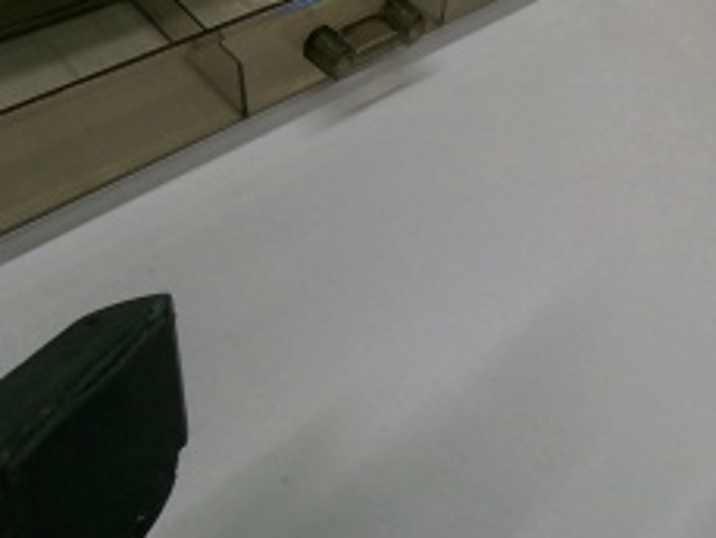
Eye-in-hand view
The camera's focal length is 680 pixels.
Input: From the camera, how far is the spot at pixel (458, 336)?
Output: 5.9 in
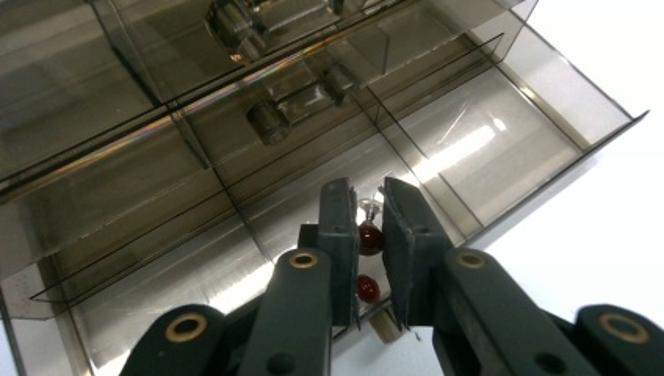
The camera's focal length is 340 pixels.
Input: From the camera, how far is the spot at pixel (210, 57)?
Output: 3.1 in
